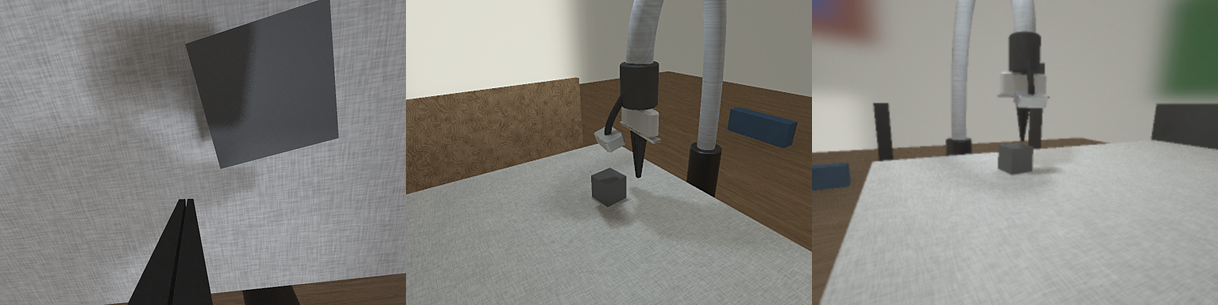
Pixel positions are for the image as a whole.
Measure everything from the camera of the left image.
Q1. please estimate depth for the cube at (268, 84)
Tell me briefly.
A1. It's about 0.081 m away.

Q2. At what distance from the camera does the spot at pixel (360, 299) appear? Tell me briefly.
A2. Estimated at 1.255 m.

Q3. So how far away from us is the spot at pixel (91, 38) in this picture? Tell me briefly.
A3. Around 0.124 m.

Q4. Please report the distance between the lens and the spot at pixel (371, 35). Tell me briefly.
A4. Depth: 0.123 m.

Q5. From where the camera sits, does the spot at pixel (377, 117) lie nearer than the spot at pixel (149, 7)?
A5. No

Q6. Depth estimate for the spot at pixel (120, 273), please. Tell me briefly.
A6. 0.190 m.

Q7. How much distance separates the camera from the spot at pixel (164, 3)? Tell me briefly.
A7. Somewhere near 0.118 m.

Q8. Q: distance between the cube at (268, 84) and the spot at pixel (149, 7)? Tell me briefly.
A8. 0.093 m

